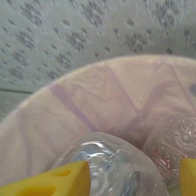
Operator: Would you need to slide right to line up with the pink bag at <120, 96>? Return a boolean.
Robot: false
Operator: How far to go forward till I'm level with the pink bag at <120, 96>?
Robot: 14 centimetres
